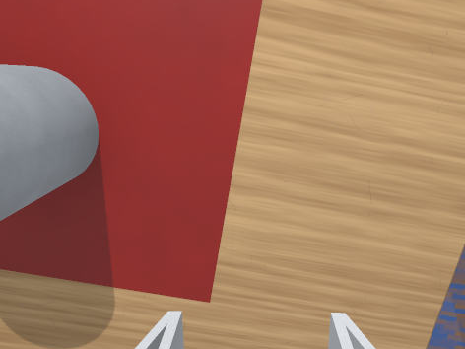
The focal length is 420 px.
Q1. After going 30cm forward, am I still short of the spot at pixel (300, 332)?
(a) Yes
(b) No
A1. b

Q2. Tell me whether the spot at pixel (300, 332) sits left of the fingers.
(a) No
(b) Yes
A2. a

